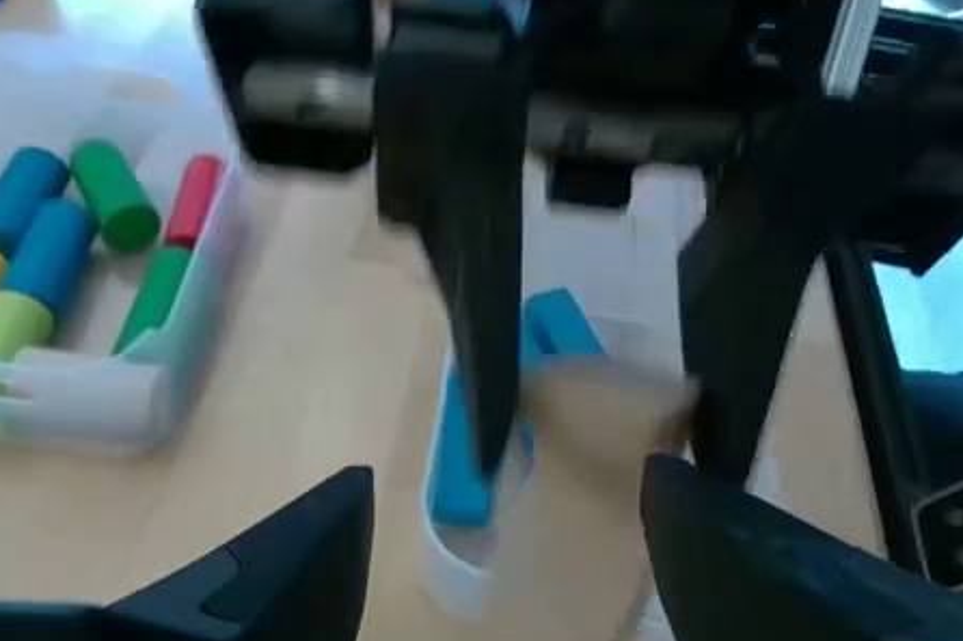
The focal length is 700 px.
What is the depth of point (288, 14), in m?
0.138
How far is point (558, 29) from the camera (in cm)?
14.4
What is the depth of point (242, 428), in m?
0.326
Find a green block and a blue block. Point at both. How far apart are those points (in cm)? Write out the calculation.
Green block: pixel (113, 191), depth ≈ 35.9 cm
Blue block: pixel (553, 318), depth ≈ 35.5 cm
Gap across the image ≈ 23.6 cm
Depth gap = 35.9 − 35.5 = 0.4 cm
Straight-line distance = √(gap across the image² + depth gap²) = √(23.6² + 0.4²) = 23.6 cm
